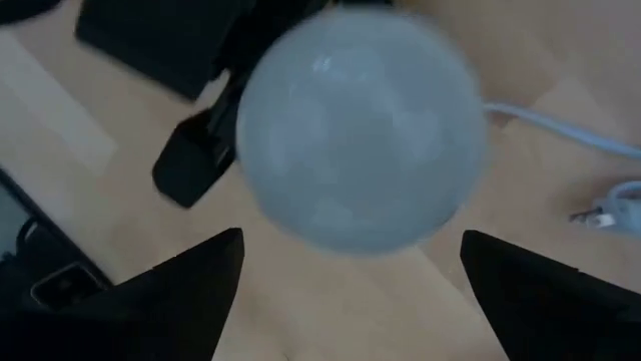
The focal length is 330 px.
The bulb closer than 9 cm to the fingertips?
yes

